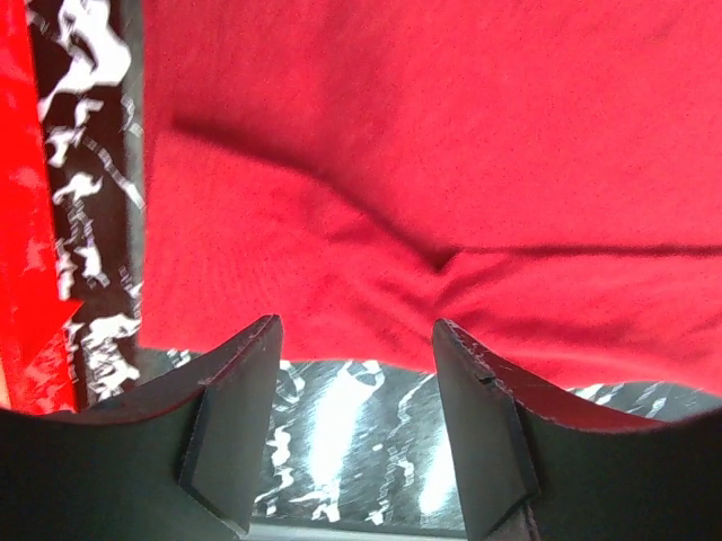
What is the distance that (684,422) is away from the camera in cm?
4.0

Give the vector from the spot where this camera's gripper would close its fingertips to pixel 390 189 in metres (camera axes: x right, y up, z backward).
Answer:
(0.015, 0.060, -0.060)

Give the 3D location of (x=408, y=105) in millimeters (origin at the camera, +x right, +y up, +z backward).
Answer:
(20, 75, -193)

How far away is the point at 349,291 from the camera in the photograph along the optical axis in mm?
229

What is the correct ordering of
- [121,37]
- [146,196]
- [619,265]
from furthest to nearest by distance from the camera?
1. [619,265]
2. [146,196]
3. [121,37]

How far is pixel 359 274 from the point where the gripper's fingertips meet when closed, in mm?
60

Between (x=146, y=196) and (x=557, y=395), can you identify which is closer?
(x=557, y=395)

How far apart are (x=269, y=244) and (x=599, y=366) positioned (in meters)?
0.196

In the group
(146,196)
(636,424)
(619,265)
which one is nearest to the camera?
(636,424)

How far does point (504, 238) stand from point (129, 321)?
0.668 feet

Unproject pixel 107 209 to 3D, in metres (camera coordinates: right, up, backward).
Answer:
(-0.121, 0.031, -0.206)

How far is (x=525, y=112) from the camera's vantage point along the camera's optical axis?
19.6 cm

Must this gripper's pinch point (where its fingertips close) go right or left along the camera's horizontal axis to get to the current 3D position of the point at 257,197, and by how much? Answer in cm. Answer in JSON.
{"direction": "left", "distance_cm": 4.6}

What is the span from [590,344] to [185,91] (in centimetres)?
23.7

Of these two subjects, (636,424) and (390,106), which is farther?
(390,106)

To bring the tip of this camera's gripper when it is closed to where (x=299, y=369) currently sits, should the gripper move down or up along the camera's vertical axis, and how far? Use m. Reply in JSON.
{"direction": "down", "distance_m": 0.036}

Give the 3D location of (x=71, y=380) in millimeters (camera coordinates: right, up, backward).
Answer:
(-167, -61, -250)

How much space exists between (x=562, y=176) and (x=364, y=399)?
169mm

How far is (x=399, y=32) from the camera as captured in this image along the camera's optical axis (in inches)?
7.10

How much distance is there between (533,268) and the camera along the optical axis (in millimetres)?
227

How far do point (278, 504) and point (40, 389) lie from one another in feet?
0.584

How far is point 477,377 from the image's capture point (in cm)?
9.9

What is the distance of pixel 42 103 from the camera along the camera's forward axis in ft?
0.601

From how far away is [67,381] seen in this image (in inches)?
9.78

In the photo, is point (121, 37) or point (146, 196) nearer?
point (121, 37)

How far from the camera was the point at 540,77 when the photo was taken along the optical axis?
0.190 metres

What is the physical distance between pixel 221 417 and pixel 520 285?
0.180 meters
